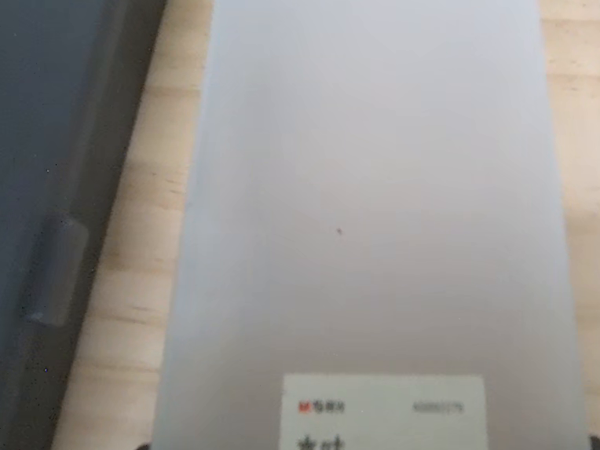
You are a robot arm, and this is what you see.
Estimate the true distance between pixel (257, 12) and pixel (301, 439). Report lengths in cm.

I get 8 cm.

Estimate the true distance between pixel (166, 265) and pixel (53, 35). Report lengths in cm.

I get 5 cm.

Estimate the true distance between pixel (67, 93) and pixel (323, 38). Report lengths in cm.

I get 5 cm.

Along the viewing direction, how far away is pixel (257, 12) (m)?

Pixel (257, 12) sits about 0.11 m away.

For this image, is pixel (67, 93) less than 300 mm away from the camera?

Yes

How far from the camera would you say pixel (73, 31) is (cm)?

Roughly 11 cm from the viewpoint.

